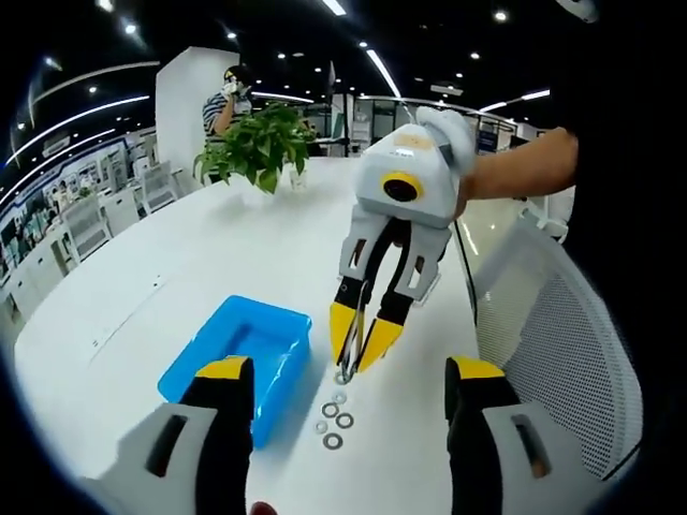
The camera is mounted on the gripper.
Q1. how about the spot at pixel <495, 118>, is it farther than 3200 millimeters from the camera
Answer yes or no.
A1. yes

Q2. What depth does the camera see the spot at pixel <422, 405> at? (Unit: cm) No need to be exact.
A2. Close to 20 centimeters.

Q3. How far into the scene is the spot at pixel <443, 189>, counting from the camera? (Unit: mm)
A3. The camera is 129 millimeters from the spot at pixel <443, 189>.

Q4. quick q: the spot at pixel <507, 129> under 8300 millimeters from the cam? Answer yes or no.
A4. yes

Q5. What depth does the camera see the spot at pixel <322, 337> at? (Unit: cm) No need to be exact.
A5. Approximately 29 centimeters.

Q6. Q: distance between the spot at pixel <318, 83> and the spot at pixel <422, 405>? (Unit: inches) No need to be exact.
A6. Around 228 inches, point to point.

